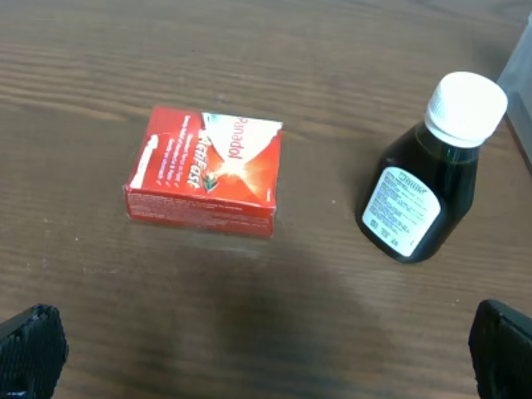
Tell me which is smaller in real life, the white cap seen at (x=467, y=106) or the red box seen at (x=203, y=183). white cap
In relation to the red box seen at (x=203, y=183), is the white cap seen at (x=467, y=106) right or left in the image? right
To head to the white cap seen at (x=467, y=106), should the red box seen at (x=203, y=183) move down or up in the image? up
